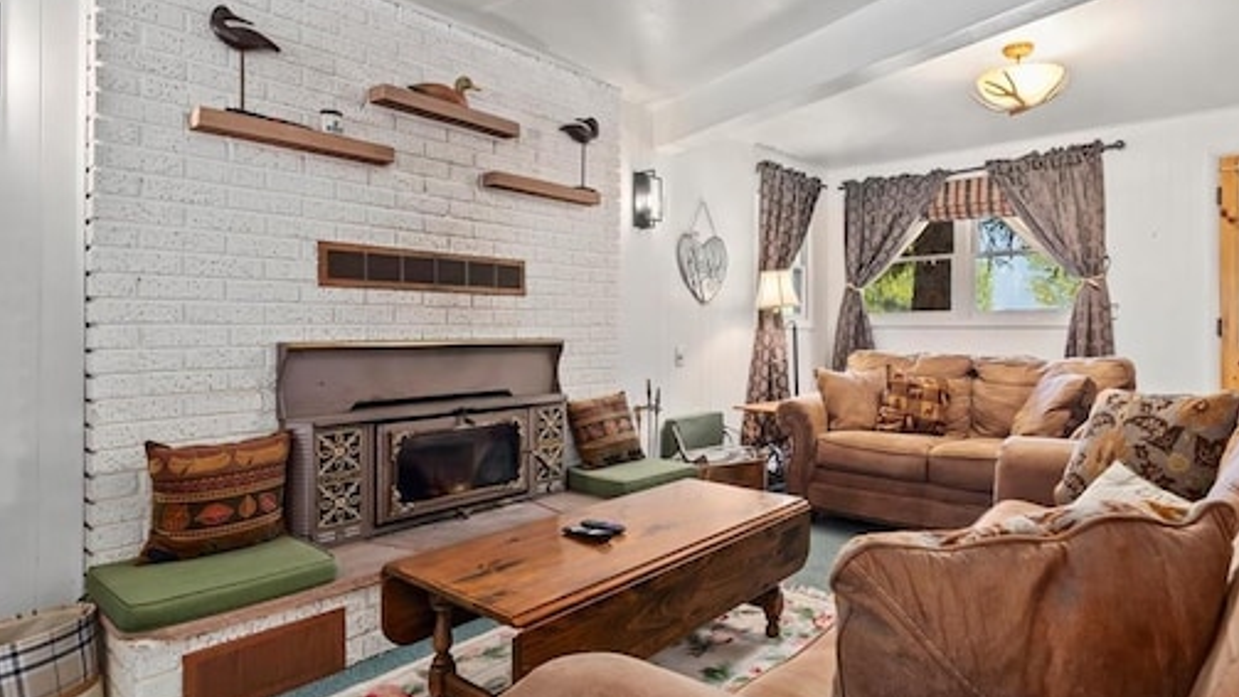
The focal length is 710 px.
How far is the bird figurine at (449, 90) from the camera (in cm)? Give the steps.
Edges: (409, 85), (468, 98)
Actual size ~ 27.5 cm
Size in pixels = sqrt((468 - 409)**2 + (98 - 85)**2) = 60 px
Distance from the camera = focal length * actual size / size in pixels = 710 * 27.5 / 60 = 325.4 cm
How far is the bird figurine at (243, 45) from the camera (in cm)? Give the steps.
Edges: (216, 5), (247, 112)
Actual size ~ 40.4 cm
Size in pixels = sqrt((247 - 216)**2 + (112 - 5)**2) = 111 px
Distance from the camera = focal length * actual size / size in pixels = 710 * 40.4 / 111 = 258.4 cm
